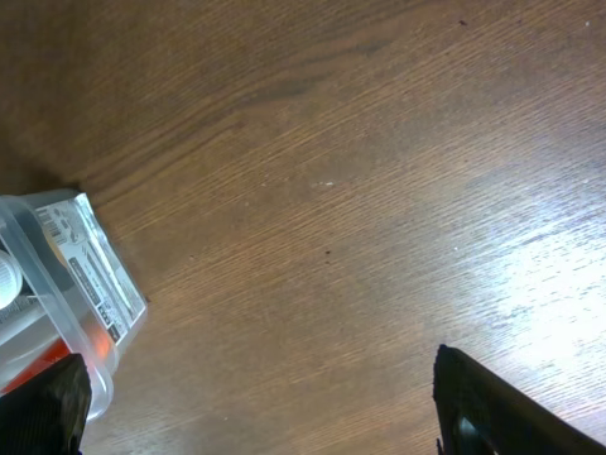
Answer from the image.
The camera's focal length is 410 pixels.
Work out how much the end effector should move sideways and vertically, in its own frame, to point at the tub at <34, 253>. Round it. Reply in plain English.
The gripper should go 0.11 metres to the left and 0.03 metres down.

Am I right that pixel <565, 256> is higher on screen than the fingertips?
Yes.

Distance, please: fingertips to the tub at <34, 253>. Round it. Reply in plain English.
About 0.15 metres straight-line.

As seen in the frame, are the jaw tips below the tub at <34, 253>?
Yes.

